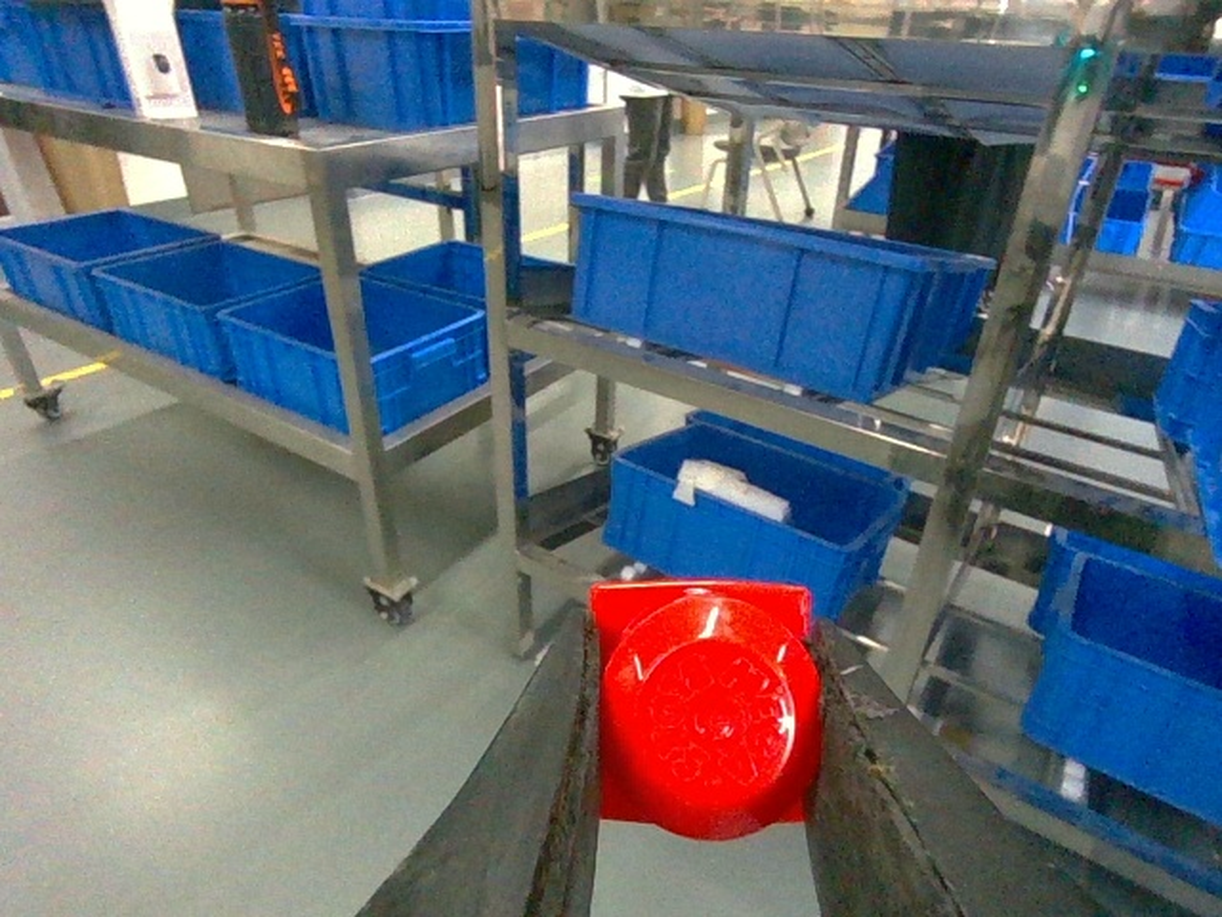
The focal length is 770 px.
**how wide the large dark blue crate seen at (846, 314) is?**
176 mm

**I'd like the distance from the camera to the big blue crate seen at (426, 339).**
1425 mm

